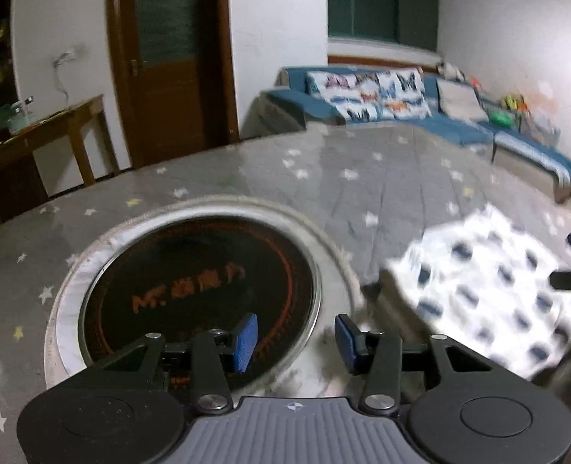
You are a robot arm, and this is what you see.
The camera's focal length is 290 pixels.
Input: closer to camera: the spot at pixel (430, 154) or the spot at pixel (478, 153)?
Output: the spot at pixel (430, 154)
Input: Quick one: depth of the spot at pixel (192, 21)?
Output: 1.70 m
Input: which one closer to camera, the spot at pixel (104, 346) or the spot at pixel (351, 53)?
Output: the spot at pixel (104, 346)
